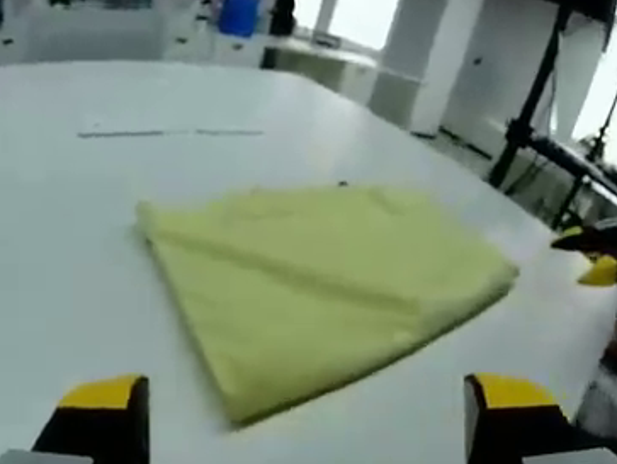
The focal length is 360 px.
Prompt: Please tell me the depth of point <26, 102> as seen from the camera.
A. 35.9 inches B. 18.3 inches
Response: B. 18.3 inches

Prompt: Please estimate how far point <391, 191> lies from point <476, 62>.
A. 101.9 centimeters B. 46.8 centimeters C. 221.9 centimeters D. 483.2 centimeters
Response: D. 483.2 centimeters

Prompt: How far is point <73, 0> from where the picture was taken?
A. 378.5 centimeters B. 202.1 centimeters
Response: A. 378.5 centimeters

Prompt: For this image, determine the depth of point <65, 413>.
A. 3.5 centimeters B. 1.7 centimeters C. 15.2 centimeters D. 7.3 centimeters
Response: D. 7.3 centimeters

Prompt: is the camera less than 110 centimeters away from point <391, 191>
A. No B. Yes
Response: B. Yes

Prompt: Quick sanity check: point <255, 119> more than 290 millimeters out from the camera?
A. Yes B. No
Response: A. Yes

